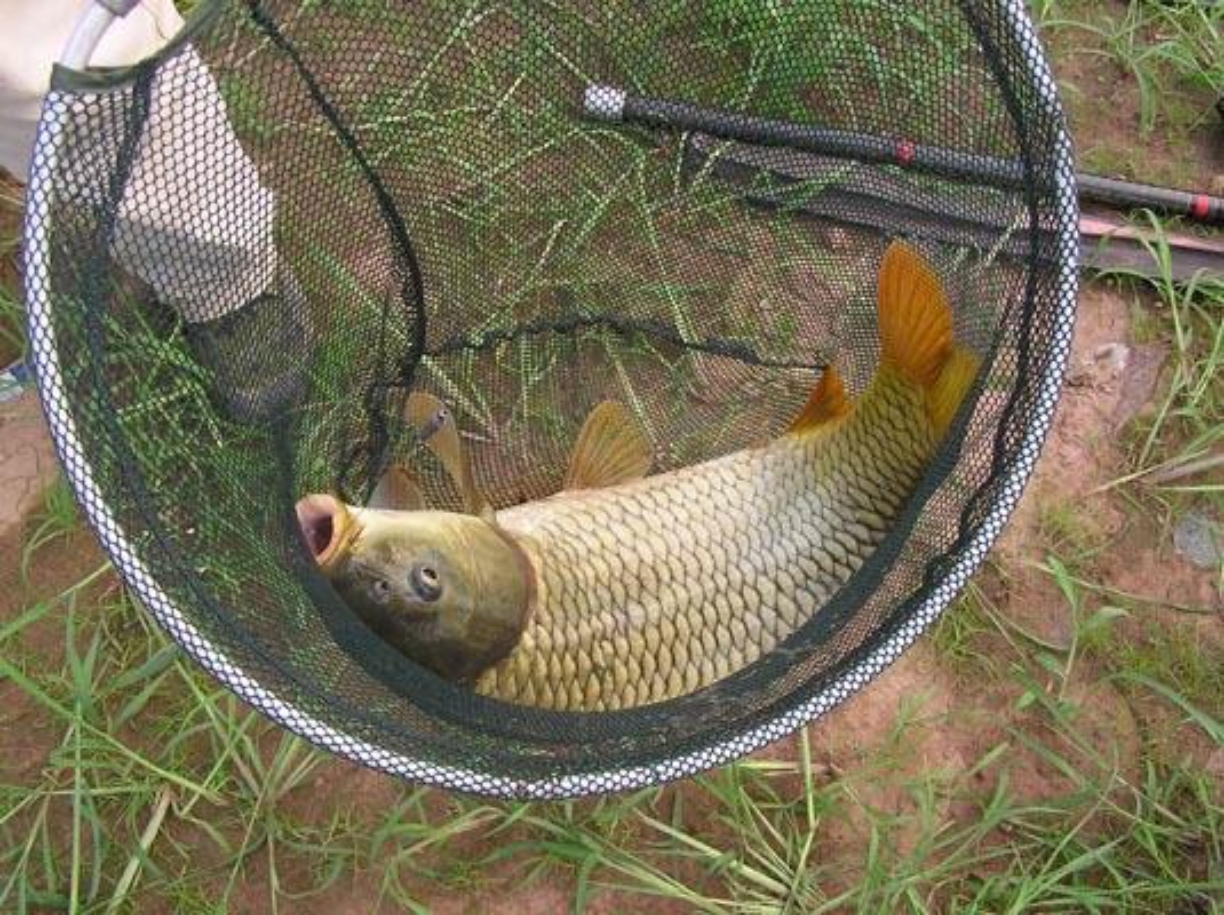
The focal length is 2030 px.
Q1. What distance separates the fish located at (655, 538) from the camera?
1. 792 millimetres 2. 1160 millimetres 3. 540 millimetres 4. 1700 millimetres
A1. 2. 1160 millimetres

